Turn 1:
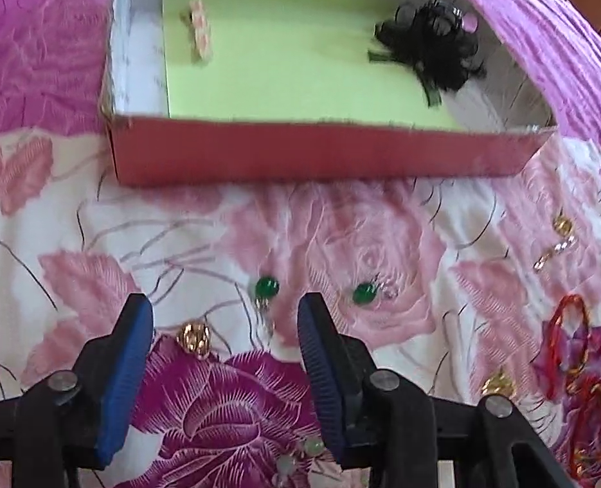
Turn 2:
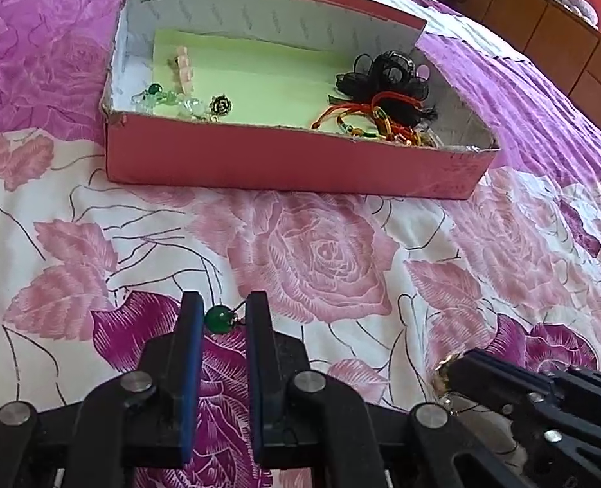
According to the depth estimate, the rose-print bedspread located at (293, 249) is 8.1 inches from the camera.
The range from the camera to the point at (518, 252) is 10.8 inches.
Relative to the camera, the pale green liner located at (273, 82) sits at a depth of 12.1 inches.
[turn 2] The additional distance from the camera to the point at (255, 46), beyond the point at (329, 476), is 9.8 inches.
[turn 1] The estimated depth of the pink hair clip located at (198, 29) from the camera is 8.5 inches.
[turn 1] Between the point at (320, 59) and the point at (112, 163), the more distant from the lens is the point at (320, 59).
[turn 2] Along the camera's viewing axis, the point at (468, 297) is 8.8 inches out.
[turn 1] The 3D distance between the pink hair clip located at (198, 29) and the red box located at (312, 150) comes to 4.9 inches.
